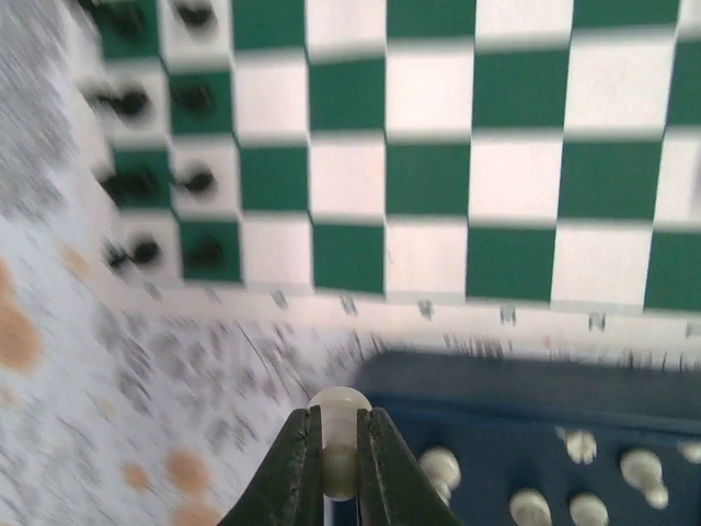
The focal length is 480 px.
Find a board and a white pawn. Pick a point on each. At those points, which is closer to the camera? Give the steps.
Board: pixel (458, 153), depth ~ 20.8 cm
White pawn: pixel (438, 462), depth ~ 23.3 cm
Depths: 20.8 < 23.3
Answer: board
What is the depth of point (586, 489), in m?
0.223
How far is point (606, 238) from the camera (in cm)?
20.0
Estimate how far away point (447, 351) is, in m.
0.228
